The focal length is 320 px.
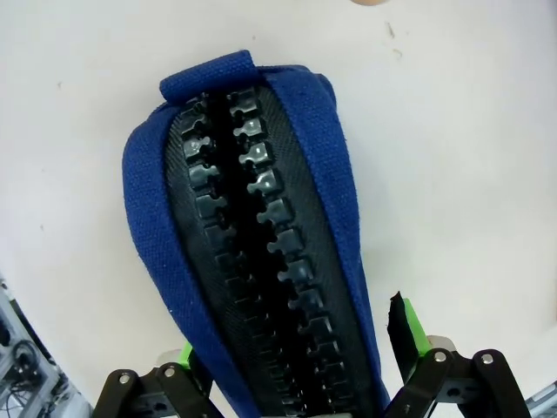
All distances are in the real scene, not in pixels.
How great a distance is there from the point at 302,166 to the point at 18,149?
199 millimetres

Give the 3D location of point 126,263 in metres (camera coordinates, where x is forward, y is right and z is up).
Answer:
(0.187, -0.099, -0.032)

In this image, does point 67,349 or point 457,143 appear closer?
point 457,143

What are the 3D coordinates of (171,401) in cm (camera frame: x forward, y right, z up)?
(7.8, -3.2, -5.6)

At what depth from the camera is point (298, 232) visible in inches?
3.24

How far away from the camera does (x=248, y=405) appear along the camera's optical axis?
0.10 m

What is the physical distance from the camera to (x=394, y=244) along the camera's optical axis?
0.19 m

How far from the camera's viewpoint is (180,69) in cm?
14.9

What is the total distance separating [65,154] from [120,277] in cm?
8.8

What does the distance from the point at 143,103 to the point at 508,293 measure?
0.30 m

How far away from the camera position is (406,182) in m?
0.17

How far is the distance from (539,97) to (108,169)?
11.32 inches

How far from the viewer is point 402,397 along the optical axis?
0.07m

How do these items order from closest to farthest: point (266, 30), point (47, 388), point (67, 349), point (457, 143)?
point (266, 30)
point (457, 143)
point (67, 349)
point (47, 388)

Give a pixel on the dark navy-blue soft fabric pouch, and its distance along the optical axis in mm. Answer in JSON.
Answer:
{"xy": [251, 234], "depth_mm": 85}

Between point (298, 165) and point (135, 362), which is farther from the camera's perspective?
point (135, 362)

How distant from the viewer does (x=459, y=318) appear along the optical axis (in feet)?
0.70

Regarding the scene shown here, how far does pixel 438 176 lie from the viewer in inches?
6.82
